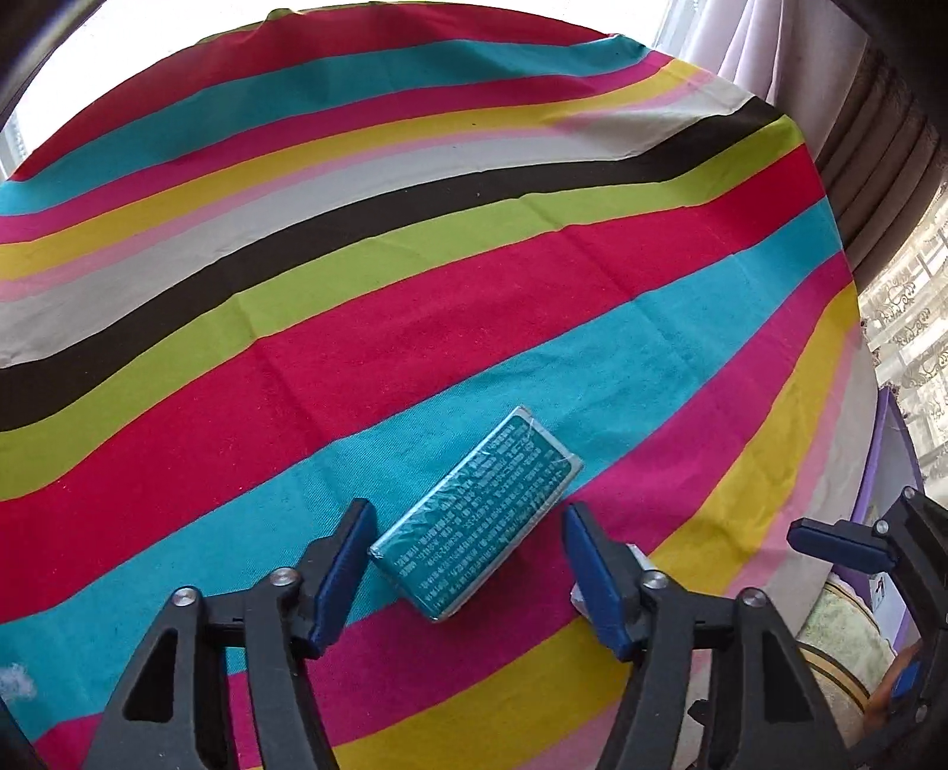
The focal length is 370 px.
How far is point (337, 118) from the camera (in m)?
0.25
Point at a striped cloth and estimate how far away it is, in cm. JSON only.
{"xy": [301, 257], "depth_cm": 17.8}
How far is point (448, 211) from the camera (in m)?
0.21
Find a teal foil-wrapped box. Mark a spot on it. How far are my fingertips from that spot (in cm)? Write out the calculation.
Where the fingertips would meet: at (467, 505), depth ≈ 13.1 cm
Teal foil-wrapped box: at (459, 533), depth ≈ 10.0 cm
Ahead = object depth - fingertip depth = 10.0 - 13.1 = -3.1 cm
Right of the fingertips ≈ -0.2 cm
Down from the fingertips ≈ 0.0 cm
Distance = sqrt(ahead^2 + right^2 + down^2) = sqrt((-3.1)^2 + (-0.2)^2 + 0.0^2) = 3.1 cm
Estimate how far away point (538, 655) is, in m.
0.11
